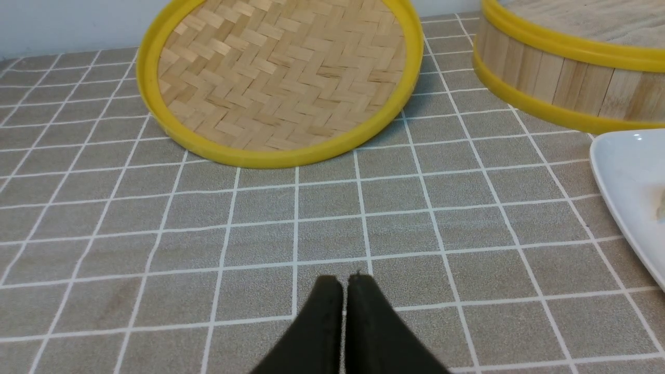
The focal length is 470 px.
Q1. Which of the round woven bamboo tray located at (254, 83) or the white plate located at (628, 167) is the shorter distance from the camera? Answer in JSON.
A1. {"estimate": "white plate"}

